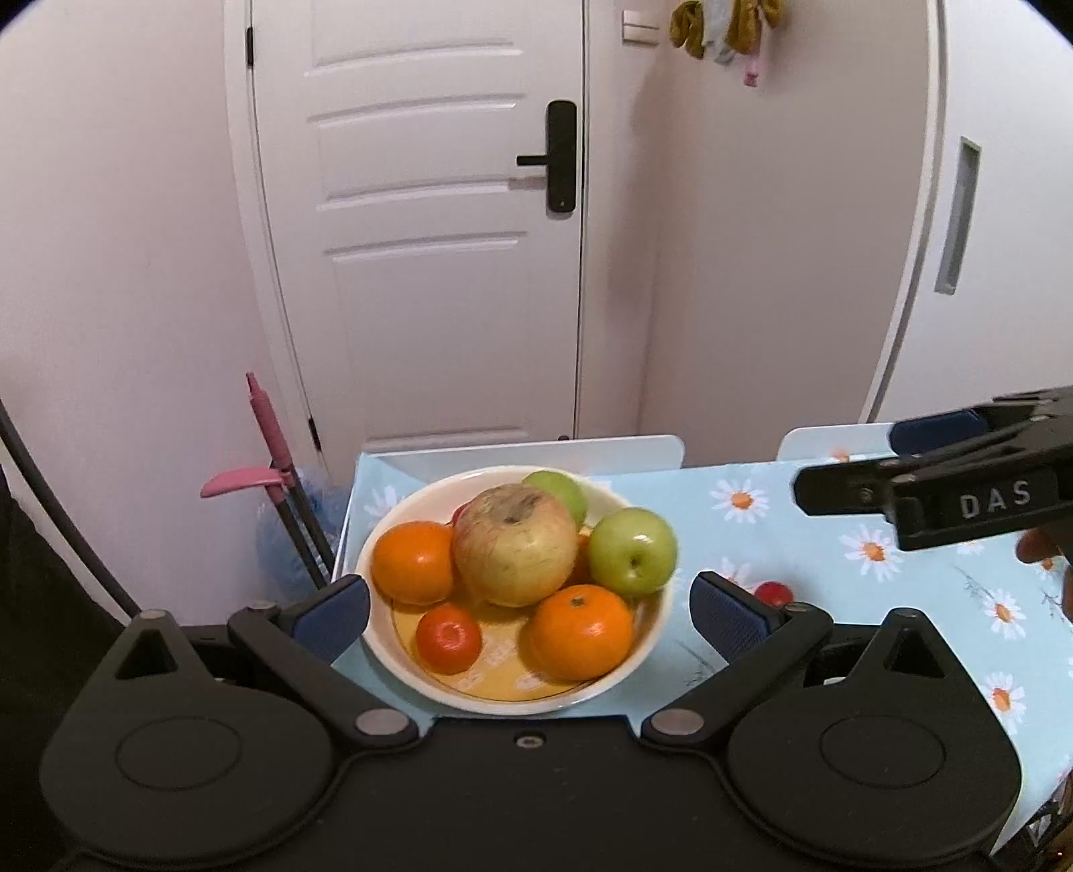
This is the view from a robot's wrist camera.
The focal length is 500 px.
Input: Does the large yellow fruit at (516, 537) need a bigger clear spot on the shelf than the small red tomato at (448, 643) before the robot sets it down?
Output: Yes
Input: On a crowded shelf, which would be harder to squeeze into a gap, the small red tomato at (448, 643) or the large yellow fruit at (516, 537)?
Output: The large yellow fruit
